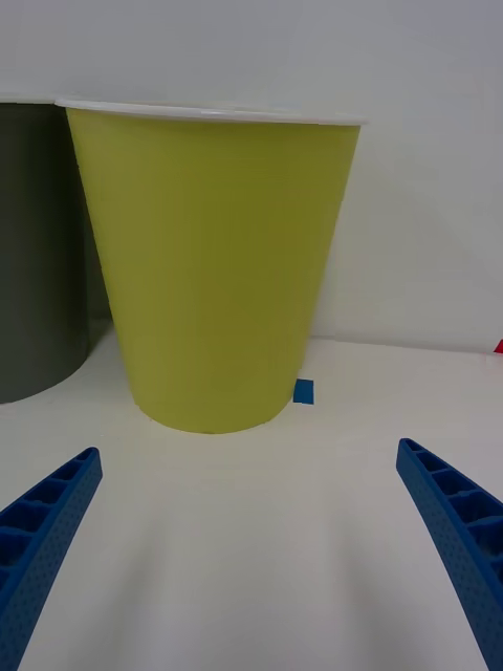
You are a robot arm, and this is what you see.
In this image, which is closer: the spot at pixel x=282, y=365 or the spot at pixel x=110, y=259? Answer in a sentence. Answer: The closer one is the spot at pixel x=110, y=259.
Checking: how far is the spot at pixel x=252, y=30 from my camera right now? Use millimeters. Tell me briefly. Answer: Maybe 343 mm.
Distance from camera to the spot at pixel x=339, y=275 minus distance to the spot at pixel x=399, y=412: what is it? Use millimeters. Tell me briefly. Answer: 74 mm behind.
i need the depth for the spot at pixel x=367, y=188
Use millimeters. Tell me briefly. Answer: Depth: 396 mm.
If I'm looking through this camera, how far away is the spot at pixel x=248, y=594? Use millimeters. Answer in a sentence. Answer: The camera is 222 mm from the spot at pixel x=248, y=594.
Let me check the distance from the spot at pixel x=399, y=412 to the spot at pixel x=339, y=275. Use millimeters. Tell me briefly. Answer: Roughly 158 mm.
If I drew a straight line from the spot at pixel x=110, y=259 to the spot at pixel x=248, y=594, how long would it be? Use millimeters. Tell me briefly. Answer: Approximately 220 mm.
